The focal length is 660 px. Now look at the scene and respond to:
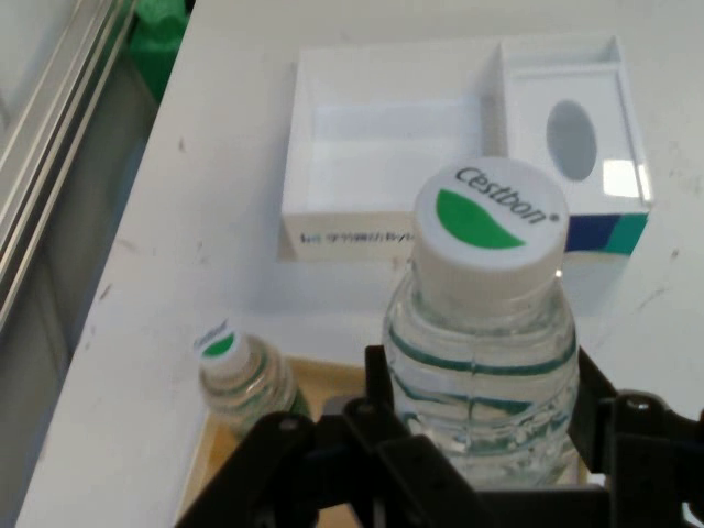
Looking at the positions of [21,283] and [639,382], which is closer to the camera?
[639,382]

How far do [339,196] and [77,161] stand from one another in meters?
0.50

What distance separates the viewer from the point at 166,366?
0.59 metres

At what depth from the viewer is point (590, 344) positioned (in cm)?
55.1

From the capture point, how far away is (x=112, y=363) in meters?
0.60

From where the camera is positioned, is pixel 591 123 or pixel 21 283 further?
pixel 21 283

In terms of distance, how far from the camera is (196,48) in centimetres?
79.2

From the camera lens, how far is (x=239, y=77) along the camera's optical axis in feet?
2.50

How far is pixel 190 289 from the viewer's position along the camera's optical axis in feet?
2.06

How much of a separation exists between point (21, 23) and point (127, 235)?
350 millimetres

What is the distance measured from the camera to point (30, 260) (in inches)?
28.69

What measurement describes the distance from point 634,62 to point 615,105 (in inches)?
6.18

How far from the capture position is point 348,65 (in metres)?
0.67

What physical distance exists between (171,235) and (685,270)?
18.67 inches

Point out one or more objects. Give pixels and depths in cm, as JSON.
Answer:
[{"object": "white box", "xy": [385, 164], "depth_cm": 67.0}]

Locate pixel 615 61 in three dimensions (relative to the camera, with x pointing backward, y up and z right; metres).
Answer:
(-0.606, 0.183, 0.237)

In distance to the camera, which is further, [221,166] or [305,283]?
[221,166]

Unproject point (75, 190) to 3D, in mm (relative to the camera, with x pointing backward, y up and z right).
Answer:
(-968, 105, -400)
